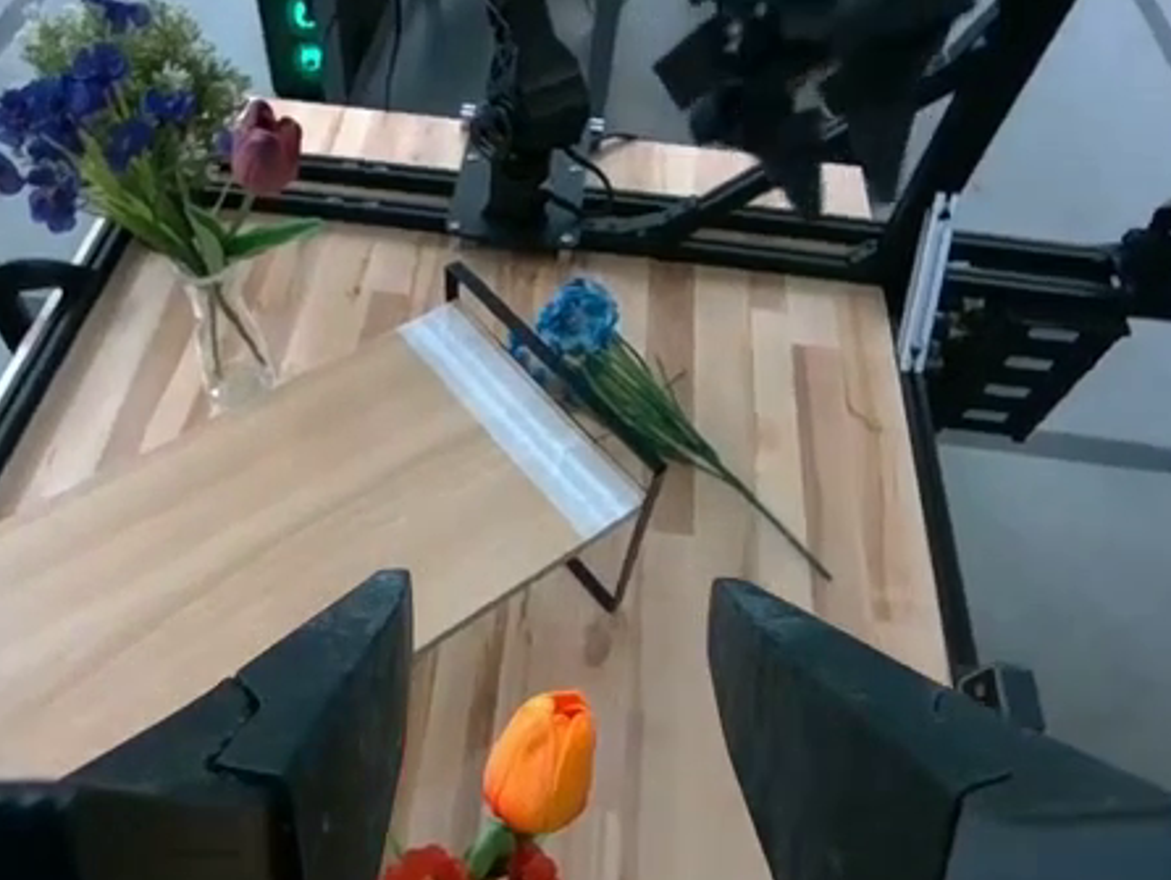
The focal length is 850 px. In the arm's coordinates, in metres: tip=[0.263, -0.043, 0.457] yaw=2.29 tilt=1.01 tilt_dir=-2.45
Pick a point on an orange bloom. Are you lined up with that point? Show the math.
Orange bloom: at (547, 744)
Spot straight below the gripper: below the image
Gap right in the image ≈ 0.012 m
Gap up in the image ≈ 0.040 m
Image right, in the arm's axes = (cos(yaw), sin(yaw)) = (cos(2.29), sin(2.29)) = (-0.659, 0.752)
Image up, in the arm's axes = (-sin(yaw), cos(yaw)) = (-0.752, -0.659)
Move = gap right × image right + gap up × image up = 0.012 × (-0.659, 0.752) + 0.040 × (-0.752, -0.659) = (-0.038, -0.017) m
Goal = tip + move = (0.263, -0.043) + (-0.038, -0.017) = (0.225, -0.060) m
Distance to move = √((-0.038)² + (-0.017)²) = 0.042 m
Lined up (within 0.02 m)? 0.042 ≥ 0.02, so no
